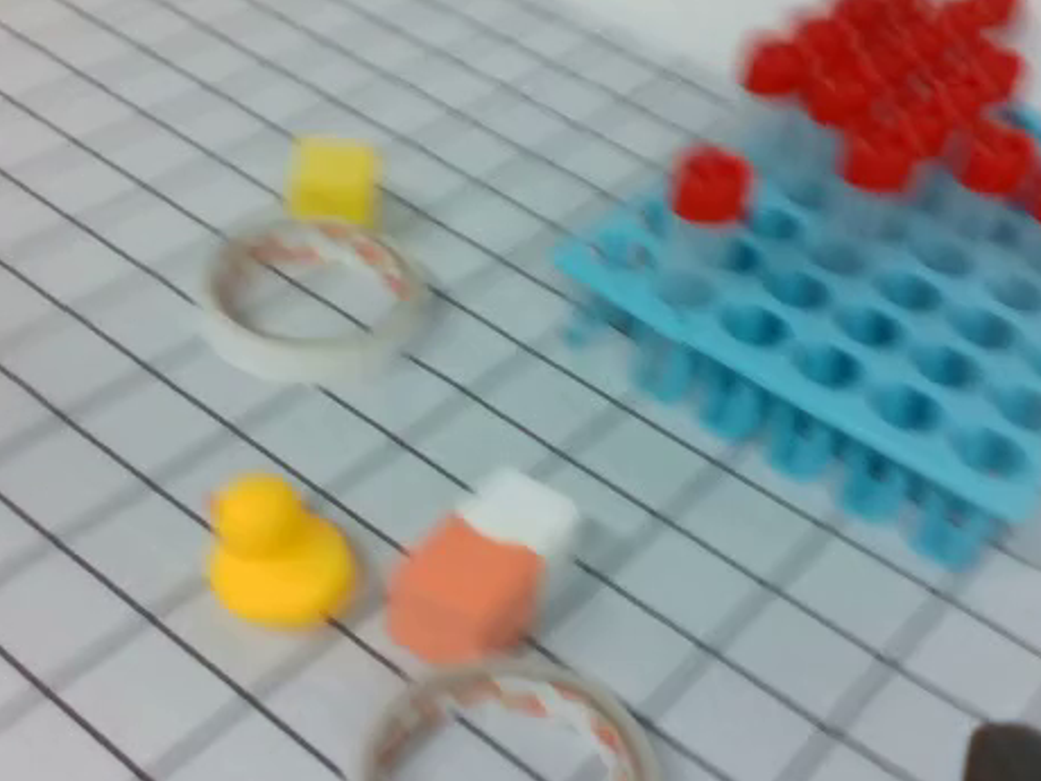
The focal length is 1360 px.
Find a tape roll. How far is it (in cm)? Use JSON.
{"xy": [263, 354], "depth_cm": 52.2}
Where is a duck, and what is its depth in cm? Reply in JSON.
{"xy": [279, 569], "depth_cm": 43.1}
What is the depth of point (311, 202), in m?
0.586
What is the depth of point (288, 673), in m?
0.428
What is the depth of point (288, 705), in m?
0.420
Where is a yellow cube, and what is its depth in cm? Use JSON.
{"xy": [333, 173], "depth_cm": 58.2}
